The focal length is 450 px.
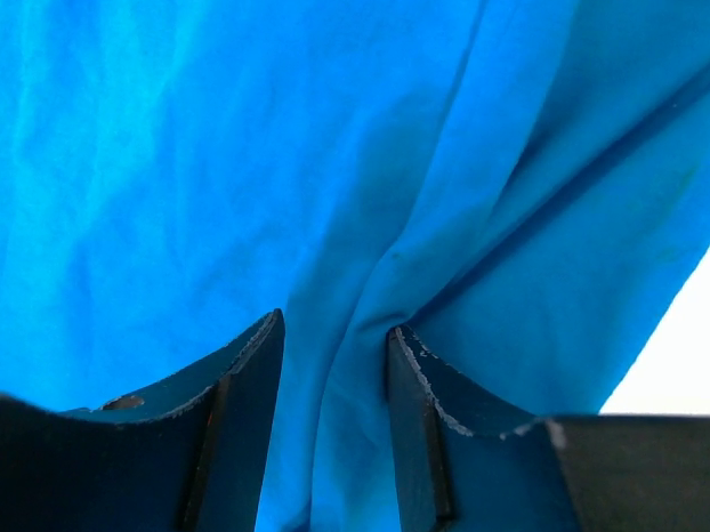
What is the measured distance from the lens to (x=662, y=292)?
0.12 metres

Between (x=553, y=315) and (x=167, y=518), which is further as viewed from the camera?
(x=553, y=315)

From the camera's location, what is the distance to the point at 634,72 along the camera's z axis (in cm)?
11.7

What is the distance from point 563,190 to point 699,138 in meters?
0.03

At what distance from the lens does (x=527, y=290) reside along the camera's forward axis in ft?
0.44

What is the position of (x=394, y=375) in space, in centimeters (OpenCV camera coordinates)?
(1.0, 2.9, 11.8)

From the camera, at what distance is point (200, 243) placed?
158 millimetres

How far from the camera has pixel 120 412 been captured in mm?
66

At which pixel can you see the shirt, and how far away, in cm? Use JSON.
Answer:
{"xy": [217, 131], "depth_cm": 14.8}

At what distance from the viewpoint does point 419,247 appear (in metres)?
0.13

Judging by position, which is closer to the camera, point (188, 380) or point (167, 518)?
point (167, 518)

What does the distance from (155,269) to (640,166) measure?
0.16 metres

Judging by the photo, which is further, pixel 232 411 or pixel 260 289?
pixel 260 289

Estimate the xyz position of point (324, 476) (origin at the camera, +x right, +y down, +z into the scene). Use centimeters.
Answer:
(-1.1, 7.6, 16.0)

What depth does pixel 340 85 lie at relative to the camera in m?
0.14

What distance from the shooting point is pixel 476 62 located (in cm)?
12.5

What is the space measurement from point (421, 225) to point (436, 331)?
3.5 centimetres

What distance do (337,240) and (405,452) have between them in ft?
0.24
